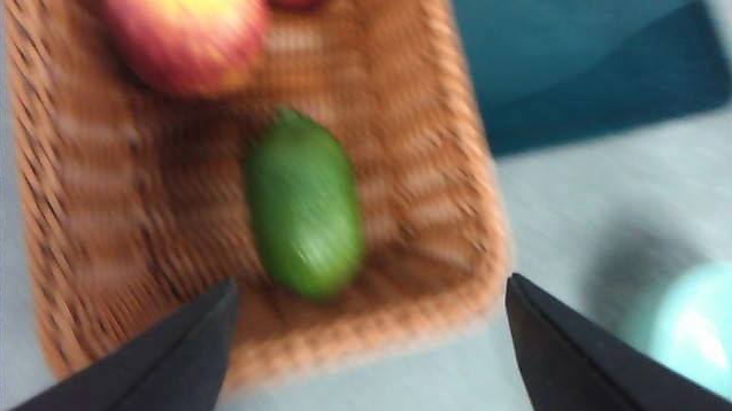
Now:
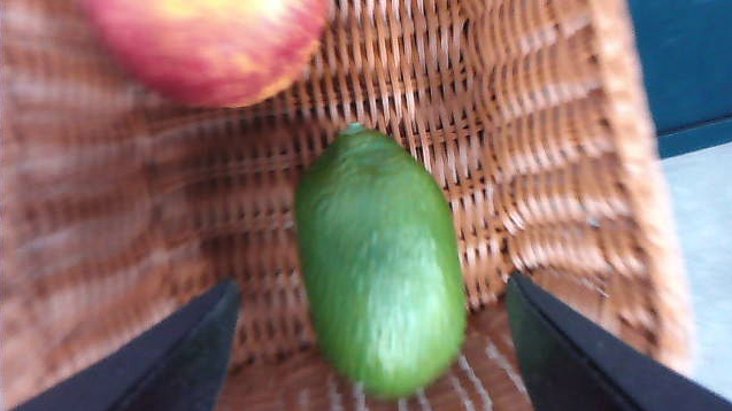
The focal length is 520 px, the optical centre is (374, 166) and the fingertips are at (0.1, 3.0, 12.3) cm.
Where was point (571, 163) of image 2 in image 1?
[430, 144]
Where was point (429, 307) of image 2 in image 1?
[337, 224]
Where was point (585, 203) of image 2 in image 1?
[441, 172]
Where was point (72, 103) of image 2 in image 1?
[85, 89]
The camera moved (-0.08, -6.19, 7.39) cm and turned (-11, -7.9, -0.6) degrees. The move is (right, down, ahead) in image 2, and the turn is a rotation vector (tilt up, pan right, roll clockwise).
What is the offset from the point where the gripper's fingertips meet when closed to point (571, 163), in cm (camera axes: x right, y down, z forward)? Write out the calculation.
Same point in image 1: (430, 144)
Lens distortion: small
Corrected for the turn = (430, 144) rotated by (11, 7.9, 0.6) degrees = (508, 41)
Disparity in y = 41 - 163 = -122 px
Pixels from centre = 41 - 166 = -125 px
Depth = (focal length * move down - pixels from centre * move ahead) / disparity = (520 * (-6.19) - (-125) * 7.39) / (-122) = (-3218.8 - (-923.75)) / (-122) = -2295.05 / (-122) = 18.8 cm
Right of the camera = (x - centre x) * depth / focal length = (571 - 374) * 18.8 / 520 = 7.1 cm
Down from the camera = (y - centre y) * depth / focal length = (163 - 166) * 18.8 / 520 = -0.1 cm
From the fingertips = (right, down, depth) - fingertips = (7.1, -0.1, 18.8) - (0.1, 3.0, 12.3) = (7.0, -3.1, 6.5) cm
Between the fingers? no
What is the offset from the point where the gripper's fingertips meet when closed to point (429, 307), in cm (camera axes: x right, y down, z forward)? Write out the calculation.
Same point in image 1: (337, 224)
Lens distortion: small
Corrected for the turn = (337, 224) rotated by (11, 7.9, 0.6) degrees = (409, 124)
Disparity in y = 124 - 307 = -183 px
Pixels from centre = 124 - 166 = -42 px
Depth = (focal length * move down - pixels from centre * move ahead) / disparity = (520 * (-6.19) - (-42) * 7.39) / (-183) = (-3218.8 - (-310.38)) / (-183) = -2908.42 / (-183) = 15.9 cm
Right of the camera = (x - centre x) * depth / focal length = (429 - 374) * 15.9 / 520 = 1.7 cm
Down from the camera = (y - centre y) * depth / focal length = (307 - 166) * 15.9 / 520 = 4.3 cm
From the fingertips = (right, down, depth) - fingertips = (1.7, 4.3, 15.9) - (0.1, 3.0, 12.3) = (1.6, 1.3, 3.6) cm
Between the fingers? no
